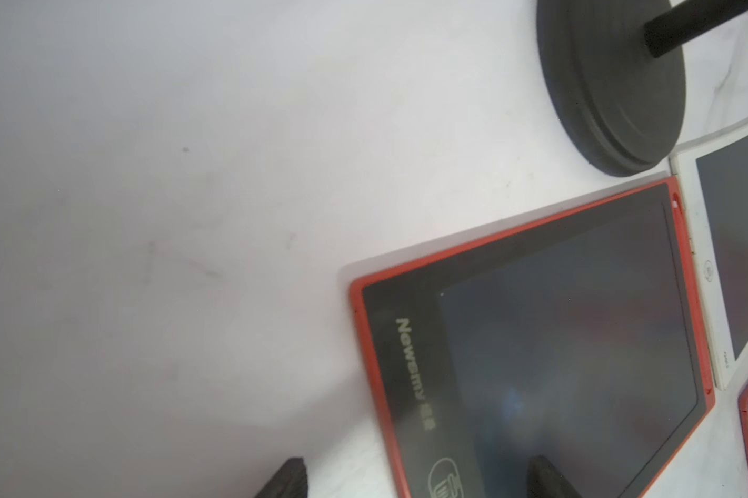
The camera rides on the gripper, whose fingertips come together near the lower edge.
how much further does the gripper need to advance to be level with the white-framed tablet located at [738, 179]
21.4 cm.

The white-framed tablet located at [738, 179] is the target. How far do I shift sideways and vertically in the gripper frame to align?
Right by 24.7 cm, up by 2.8 cm.

